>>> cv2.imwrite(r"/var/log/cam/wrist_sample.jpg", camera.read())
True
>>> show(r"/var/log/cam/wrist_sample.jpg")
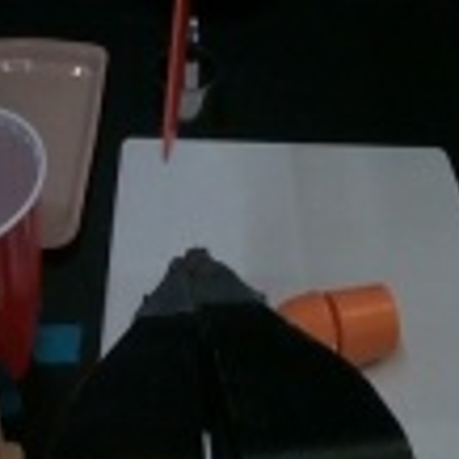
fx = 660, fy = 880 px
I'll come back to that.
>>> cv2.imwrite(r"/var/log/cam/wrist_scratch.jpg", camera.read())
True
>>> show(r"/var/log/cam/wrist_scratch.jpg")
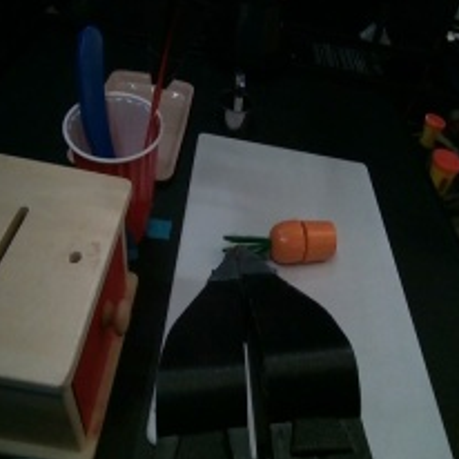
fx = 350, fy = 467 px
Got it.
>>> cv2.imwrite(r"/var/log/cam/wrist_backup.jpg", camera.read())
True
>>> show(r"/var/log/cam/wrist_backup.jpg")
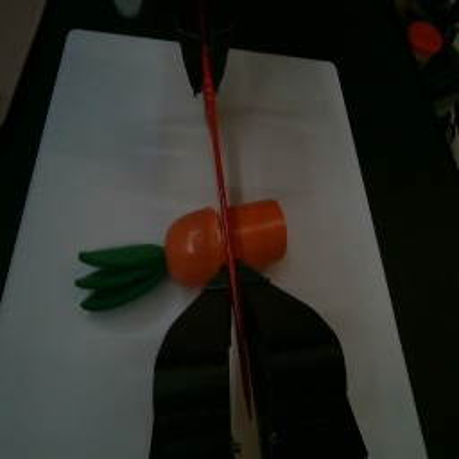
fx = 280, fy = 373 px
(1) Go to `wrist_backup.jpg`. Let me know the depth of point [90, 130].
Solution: I'd say 23.5 cm.
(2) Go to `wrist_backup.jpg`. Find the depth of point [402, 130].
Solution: The depth is 29.6 cm.
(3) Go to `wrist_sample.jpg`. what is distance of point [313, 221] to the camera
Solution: 50.1 cm, roughly.
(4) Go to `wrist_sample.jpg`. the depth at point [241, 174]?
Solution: Maybe 52.5 cm.
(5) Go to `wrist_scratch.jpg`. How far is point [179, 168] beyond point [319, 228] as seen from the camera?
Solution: 8.6 cm behind.
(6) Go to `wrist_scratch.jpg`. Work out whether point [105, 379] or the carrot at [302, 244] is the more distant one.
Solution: The carrot at [302, 244] is the farther one.
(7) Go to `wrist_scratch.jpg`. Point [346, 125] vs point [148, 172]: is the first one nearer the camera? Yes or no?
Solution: no
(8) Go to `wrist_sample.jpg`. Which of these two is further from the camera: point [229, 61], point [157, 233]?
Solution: My answer is point [229, 61].
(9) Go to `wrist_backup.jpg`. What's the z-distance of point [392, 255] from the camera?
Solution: Looks like 23.7 cm.
